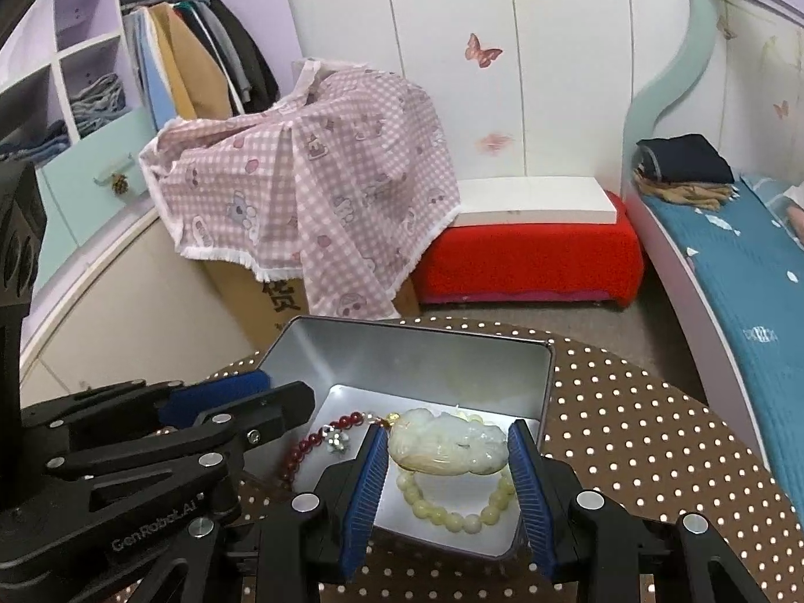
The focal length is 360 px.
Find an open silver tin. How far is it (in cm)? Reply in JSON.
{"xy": [404, 357], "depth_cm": 18.8}
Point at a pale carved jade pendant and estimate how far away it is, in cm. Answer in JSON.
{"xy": [444, 441], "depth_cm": 11.8}
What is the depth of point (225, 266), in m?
0.781
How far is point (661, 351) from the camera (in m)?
1.065
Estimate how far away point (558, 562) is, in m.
0.062
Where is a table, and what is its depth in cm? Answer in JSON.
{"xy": [654, 443], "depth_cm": 17.6}
